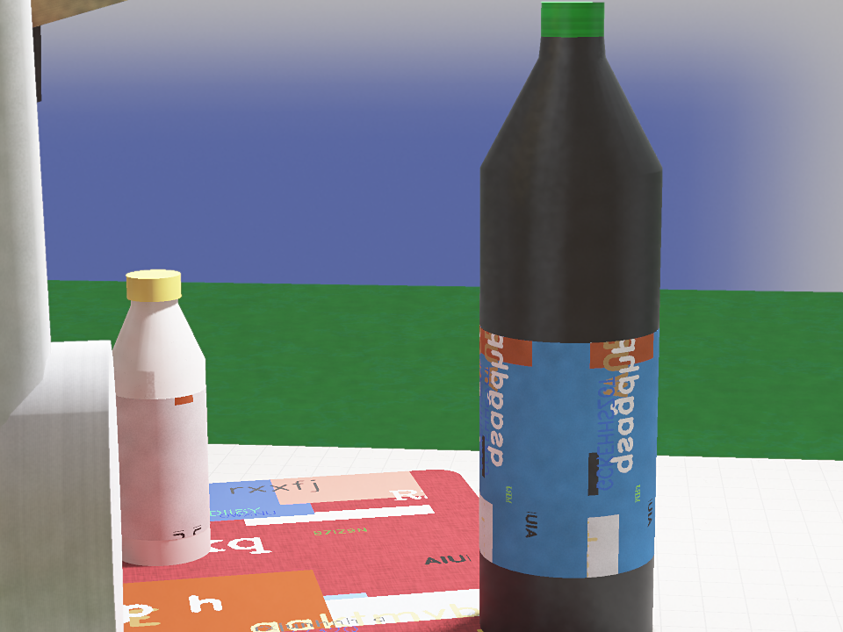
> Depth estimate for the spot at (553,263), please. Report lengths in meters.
Around 0.780 m.
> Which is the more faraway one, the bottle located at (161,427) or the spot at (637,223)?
The bottle located at (161,427).
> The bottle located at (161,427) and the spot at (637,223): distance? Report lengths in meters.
Around 0.304 m.
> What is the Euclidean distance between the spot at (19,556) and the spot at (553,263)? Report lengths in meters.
Around 0.376 m.
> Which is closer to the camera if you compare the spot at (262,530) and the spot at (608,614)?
The spot at (608,614).
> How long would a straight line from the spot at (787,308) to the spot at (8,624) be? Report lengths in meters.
Around 4.670 m.
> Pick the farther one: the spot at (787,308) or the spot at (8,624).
The spot at (787,308).
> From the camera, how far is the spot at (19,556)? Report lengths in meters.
Around 0.457 m.
